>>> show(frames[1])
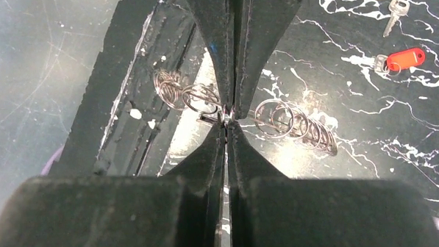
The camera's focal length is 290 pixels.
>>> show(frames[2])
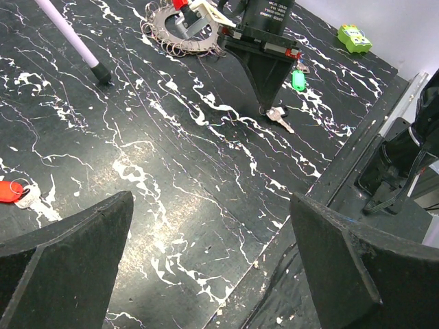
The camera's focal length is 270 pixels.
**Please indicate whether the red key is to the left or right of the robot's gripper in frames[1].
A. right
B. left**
A

